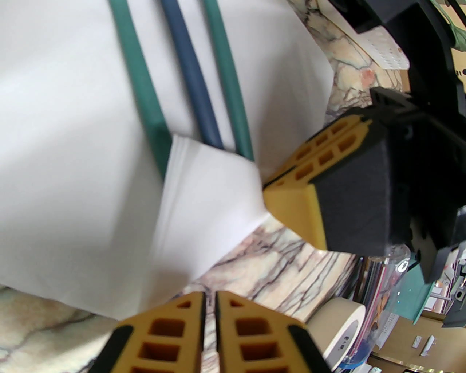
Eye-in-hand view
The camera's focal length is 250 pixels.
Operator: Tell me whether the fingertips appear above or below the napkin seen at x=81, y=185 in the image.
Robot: below
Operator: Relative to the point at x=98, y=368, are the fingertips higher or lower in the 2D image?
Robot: higher
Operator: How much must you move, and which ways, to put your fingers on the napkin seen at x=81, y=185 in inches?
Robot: left by 1.5 in, up by 1.8 in, forward by 0.2 in
